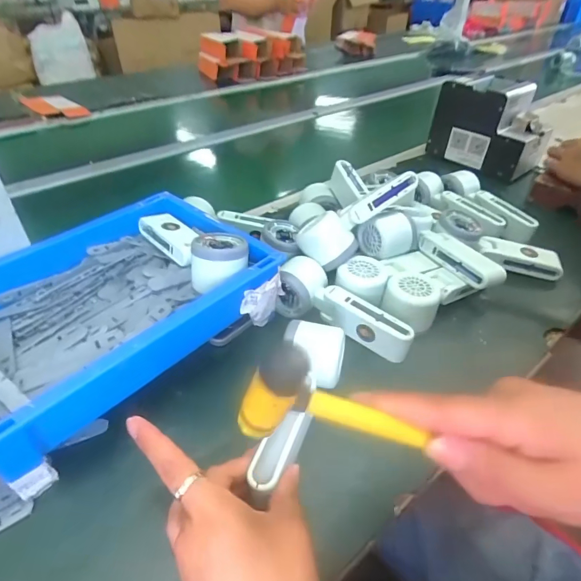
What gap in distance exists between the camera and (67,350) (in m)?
0.36

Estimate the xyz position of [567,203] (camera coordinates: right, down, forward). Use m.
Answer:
(0.437, -0.138, 0.664)

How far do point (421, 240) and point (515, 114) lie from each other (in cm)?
41.7

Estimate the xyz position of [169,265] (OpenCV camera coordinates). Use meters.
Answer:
(-0.135, -0.028, 0.452)

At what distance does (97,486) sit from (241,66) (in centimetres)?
128.4

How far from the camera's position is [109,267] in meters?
0.44

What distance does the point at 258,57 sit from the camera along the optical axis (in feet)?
4.26

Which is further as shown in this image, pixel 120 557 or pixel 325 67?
pixel 325 67

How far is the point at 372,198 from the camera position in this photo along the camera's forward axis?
18.99 inches

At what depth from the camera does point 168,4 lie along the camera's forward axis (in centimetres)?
227.5

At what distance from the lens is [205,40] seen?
1.33 metres

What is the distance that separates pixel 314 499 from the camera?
31.5cm

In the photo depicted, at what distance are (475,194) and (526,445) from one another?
50.3 cm

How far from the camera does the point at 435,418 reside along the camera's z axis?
226 millimetres

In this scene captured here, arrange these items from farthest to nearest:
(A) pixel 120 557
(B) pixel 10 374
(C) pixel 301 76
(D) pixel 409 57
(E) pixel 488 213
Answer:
(D) pixel 409 57 > (C) pixel 301 76 > (E) pixel 488 213 > (B) pixel 10 374 > (A) pixel 120 557

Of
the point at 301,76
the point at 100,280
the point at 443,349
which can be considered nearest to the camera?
the point at 100,280

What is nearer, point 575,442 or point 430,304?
point 575,442

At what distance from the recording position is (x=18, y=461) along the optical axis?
28.2 cm

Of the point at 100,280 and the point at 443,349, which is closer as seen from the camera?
the point at 100,280

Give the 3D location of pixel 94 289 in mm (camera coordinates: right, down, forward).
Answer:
(-202, -1, 415)

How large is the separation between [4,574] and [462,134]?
2.863 feet

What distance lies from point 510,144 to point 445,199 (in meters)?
0.22

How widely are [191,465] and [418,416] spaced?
0.475 feet
